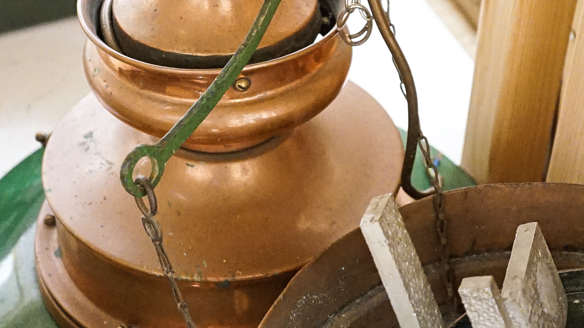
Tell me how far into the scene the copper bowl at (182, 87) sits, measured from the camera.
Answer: 959 millimetres
